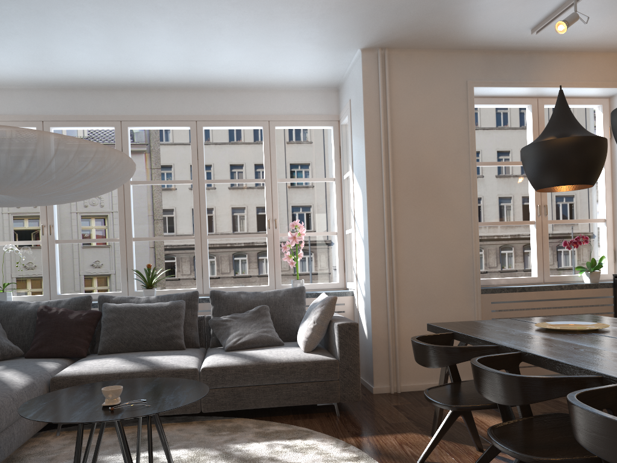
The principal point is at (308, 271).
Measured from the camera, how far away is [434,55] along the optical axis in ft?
14.4

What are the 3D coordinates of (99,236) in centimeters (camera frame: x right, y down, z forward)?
(-2301, -384, 5856)

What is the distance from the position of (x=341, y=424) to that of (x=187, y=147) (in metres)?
59.4

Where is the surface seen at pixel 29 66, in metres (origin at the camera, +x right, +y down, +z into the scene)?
(-2.30, -1.69, 4.39)

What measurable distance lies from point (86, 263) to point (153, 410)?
61032 millimetres

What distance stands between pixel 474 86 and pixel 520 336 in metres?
2.62

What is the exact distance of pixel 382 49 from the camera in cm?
431

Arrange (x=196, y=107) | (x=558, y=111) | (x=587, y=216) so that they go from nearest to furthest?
(x=558, y=111), (x=196, y=107), (x=587, y=216)

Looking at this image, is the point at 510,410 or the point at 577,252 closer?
the point at 510,410

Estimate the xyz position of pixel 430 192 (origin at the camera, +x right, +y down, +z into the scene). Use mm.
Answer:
(1005, -650, 4387)

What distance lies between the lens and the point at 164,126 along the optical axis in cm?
501

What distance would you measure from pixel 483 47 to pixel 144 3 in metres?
2.66

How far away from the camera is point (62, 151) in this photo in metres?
2.24

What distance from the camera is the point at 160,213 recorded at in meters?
58.6

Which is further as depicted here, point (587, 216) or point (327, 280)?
point (327, 280)

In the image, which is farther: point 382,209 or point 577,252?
point 577,252

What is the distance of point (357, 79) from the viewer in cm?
446

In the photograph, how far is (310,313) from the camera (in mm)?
4038

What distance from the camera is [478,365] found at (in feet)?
6.44

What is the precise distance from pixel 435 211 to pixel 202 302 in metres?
2.17

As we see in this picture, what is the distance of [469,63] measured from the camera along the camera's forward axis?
14.5 ft

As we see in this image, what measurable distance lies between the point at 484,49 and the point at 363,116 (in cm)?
116

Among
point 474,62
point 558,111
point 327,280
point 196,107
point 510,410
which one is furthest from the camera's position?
point 327,280
